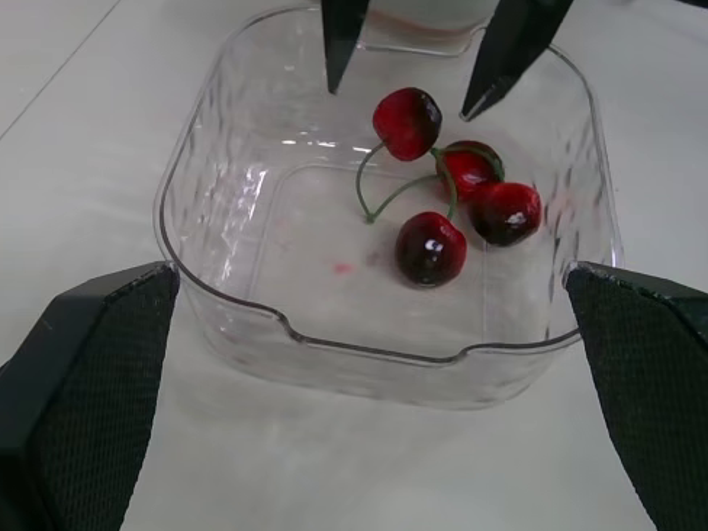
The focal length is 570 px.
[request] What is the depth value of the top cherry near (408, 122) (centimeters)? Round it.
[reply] 26 cm.
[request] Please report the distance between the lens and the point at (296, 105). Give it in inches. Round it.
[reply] 12 in.
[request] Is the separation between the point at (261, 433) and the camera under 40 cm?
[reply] Yes.
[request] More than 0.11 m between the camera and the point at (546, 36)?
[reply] Yes.
